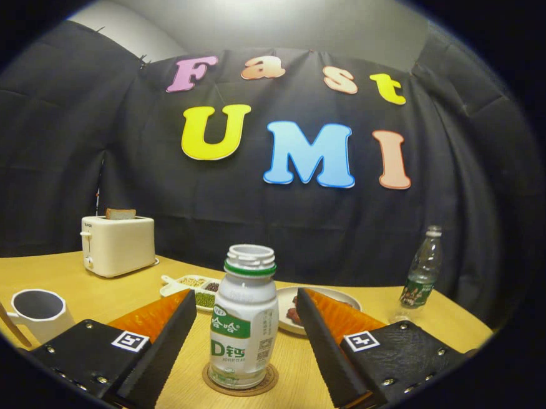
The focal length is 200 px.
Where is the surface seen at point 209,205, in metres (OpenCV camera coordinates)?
(-0.248, 0.003, 0.781)

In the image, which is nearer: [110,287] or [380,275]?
[110,287]

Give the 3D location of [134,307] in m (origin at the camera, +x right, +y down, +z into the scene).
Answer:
(-0.262, 0.230, 0.279)

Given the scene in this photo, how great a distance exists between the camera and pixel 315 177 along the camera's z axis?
0.756 metres

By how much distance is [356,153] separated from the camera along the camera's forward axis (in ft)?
2.466

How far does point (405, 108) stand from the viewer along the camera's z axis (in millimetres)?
759

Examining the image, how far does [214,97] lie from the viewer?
834 millimetres

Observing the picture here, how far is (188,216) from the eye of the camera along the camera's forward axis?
785mm

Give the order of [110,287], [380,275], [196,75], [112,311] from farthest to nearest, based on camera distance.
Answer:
1. [196,75]
2. [380,275]
3. [110,287]
4. [112,311]

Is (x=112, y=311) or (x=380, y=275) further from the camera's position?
(x=380, y=275)

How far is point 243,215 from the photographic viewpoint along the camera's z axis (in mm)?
766

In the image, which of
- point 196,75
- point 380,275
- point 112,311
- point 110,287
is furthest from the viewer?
point 196,75

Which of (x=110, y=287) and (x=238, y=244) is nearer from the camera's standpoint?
(x=110, y=287)

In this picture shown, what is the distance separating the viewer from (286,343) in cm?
26.4

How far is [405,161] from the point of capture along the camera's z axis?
2.404 feet

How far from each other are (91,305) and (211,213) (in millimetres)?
592

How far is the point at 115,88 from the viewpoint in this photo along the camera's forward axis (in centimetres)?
78.4

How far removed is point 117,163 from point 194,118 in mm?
506

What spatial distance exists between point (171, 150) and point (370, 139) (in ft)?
2.869

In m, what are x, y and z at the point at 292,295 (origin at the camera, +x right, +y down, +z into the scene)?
(0.052, 0.249, 0.445)

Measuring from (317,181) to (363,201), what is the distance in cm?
20.0

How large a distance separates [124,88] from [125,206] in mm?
926

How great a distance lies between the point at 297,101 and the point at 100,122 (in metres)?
1.083
